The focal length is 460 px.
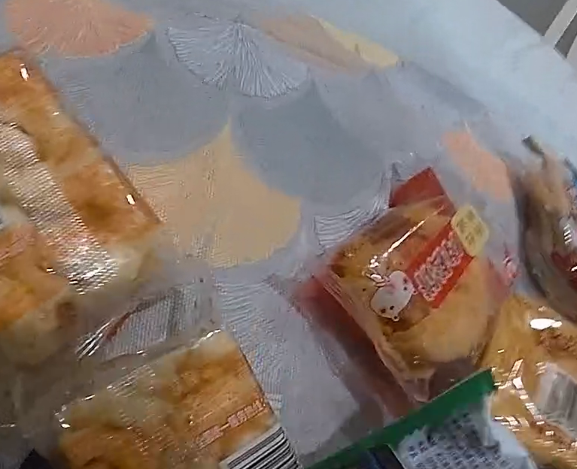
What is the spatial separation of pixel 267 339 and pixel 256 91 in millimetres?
91

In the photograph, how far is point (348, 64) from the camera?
0.205 m

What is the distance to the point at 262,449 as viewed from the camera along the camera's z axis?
0.295 feet

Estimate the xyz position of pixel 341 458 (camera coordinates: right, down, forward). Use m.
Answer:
(0.016, 0.060, 0.115)

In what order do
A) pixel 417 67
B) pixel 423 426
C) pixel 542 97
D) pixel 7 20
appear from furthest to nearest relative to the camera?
pixel 542 97, pixel 417 67, pixel 7 20, pixel 423 426

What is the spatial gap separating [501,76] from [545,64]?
0.413 ft

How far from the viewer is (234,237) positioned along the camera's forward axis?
0.466ft

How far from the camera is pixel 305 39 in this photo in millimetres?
199

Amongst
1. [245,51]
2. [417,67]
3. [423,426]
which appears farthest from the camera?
[417,67]

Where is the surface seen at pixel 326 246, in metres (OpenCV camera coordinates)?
(0.013, 0.004, 0.156)

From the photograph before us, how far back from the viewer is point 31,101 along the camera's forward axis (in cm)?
9.7

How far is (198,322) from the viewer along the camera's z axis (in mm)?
127

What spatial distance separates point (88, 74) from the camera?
0.141 metres

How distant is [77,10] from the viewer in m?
0.151

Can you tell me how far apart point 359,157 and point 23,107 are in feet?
0.397

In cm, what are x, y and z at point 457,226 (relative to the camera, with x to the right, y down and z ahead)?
(5.7, -0.5, 14.8)

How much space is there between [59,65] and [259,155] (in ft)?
0.250

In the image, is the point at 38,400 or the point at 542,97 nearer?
the point at 38,400

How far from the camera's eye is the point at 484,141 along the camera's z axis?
23.7cm

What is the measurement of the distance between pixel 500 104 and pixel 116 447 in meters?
0.301

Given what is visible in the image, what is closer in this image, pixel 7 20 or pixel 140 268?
pixel 140 268

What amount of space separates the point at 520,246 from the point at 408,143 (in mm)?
77
